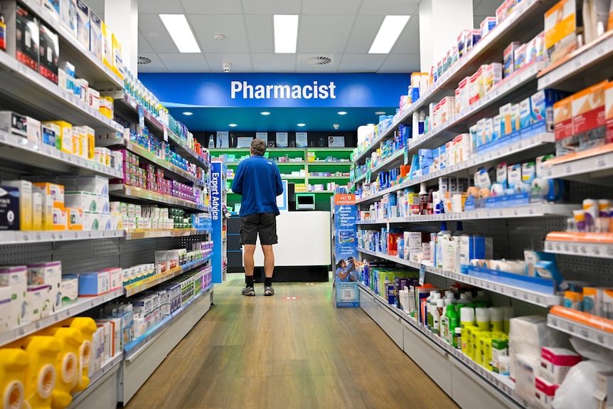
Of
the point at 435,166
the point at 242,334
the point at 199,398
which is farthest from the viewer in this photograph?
the point at 242,334

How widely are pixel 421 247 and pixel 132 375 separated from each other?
232 cm

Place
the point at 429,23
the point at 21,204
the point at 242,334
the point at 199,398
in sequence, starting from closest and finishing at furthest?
the point at 21,204
the point at 199,398
the point at 242,334
the point at 429,23

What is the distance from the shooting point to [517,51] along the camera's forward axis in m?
2.08

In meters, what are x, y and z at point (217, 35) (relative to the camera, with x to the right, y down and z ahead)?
(-1.43, -2.72, 6.81)

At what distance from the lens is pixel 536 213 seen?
1.76 m

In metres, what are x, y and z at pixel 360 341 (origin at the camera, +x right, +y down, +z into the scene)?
(0.49, 1.23, 3.80)

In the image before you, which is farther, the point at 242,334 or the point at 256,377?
the point at 242,334

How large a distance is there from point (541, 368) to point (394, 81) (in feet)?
26.1

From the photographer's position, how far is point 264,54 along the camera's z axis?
764 cm

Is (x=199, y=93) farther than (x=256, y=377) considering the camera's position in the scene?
Yes

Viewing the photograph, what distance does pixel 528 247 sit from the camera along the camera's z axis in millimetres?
2541

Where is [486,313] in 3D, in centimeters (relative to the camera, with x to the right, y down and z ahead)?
(101, 61, 238)

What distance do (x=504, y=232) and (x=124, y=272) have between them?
2478 mm

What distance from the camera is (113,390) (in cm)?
241

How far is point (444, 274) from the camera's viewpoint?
2.74 metres

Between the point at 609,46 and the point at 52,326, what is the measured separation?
2.52 m

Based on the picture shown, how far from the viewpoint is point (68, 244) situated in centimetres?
261

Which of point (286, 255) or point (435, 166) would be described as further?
point (286, 255)

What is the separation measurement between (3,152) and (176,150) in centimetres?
295

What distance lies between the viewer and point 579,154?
153 cm

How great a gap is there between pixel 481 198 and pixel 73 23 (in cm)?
236

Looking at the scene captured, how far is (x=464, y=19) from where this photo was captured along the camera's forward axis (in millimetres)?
4660
